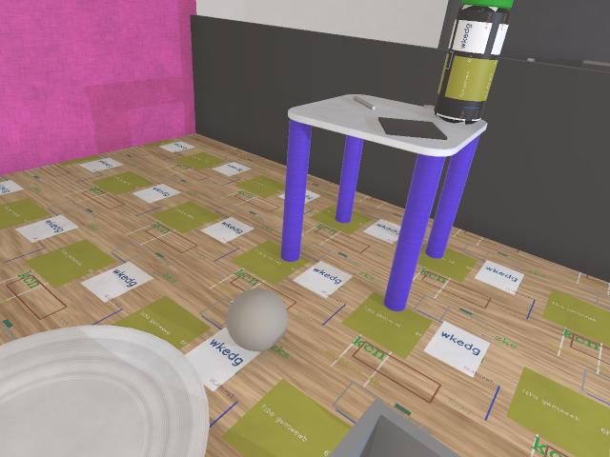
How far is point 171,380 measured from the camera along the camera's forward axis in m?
0.381

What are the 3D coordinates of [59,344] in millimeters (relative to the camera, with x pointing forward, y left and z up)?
(405, 248, -117)

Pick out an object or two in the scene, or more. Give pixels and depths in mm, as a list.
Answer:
- jar [472,59]: 477 mm
- tile [411,129]: 463 mm
- ball [256,319]: 404 mm

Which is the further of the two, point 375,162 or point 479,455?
point 375,162

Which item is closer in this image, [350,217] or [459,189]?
[459,189]

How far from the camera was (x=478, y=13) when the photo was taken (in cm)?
45.5

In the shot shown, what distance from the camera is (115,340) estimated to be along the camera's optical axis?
0.414 metres

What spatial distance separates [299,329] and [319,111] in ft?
0.894

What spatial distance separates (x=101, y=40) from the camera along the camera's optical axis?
82.8 centimetres

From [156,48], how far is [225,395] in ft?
2.745

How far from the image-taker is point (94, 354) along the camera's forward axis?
1.324 ft

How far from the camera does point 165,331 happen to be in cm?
45.4

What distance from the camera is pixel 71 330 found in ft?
1.363

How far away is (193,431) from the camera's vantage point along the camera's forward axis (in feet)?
1.097

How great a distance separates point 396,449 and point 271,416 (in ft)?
0.512

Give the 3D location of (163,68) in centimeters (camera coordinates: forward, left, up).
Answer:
(96.1, 33.9, 38.4)

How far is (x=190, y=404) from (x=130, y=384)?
70mm

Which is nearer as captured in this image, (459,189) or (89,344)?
(89,344)
